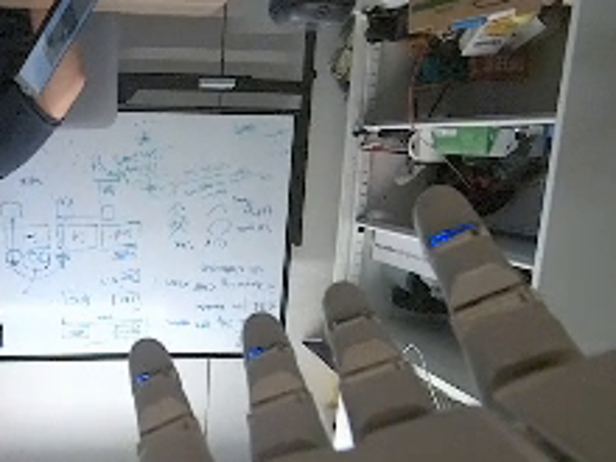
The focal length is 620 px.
**Checking: how far is point column 15, row 379 from my camera right now?
A) 1.1 m
B) 2.1 m**
B) 2.1 m

**What's the camera depth reading for point column 390, row 54?
A) 2.4 m
B) 1.6 m
C) 1.1 m**
A) 2.4 m

**How far does the camera sit from point column 600, row 144?
A) 1.0 m
B) 1.6 m
C) 2.4 m
D) 0.7 m**
B) 1.6 m

**So how far is point column 525, row 127 from point column 15, row 379?
A) 2.8 m
B) 1.8 m**
B) 1.8 m

